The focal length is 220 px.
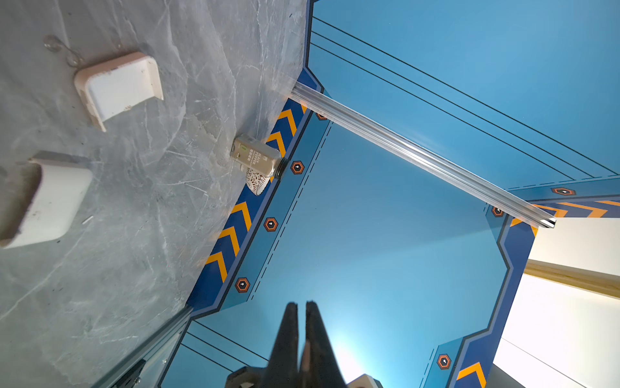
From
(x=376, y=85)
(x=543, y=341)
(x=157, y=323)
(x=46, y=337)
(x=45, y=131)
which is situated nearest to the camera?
(x=45, y=131)

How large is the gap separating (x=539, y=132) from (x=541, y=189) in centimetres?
26.7

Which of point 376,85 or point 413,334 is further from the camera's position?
point 413,334

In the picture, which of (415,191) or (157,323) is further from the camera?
(415,191)

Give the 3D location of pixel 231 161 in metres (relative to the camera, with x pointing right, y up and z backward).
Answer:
(-0.141, 0.053, -0.431)

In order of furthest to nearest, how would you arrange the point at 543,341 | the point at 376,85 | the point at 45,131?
the point at 543,341
the point at 376,85
the point at 45,131

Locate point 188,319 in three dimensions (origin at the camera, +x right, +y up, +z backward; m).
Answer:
(-0.349, -0.370, -0.667)

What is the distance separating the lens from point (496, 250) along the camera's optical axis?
0.731m

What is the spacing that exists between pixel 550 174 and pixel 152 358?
1071 millimetres

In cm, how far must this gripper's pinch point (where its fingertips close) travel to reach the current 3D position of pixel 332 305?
67.0

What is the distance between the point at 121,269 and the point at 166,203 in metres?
0.085

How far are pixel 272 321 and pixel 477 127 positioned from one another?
75.8cm

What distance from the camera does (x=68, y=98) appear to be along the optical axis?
136 millimetres

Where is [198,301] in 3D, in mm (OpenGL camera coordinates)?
(-321, -321, -672)

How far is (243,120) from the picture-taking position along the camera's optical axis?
402 mm

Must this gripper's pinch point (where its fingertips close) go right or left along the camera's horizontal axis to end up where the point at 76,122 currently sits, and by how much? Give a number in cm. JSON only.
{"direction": "left", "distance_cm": 15.1}

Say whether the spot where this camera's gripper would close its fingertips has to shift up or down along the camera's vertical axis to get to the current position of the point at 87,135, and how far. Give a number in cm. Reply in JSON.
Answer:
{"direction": "up", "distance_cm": 8.8}

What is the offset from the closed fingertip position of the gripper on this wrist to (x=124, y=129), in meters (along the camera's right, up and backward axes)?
(-0.148, 0.099, -0.087)

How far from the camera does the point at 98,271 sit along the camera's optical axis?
0.735ft

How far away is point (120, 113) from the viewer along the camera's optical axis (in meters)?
0.173

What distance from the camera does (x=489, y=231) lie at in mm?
737

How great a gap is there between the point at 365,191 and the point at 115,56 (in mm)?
679

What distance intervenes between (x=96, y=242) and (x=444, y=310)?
2.893 ft

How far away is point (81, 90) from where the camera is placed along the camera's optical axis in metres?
0.136

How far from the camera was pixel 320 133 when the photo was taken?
0.745 m

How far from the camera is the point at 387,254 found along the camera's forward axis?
28.02 inches
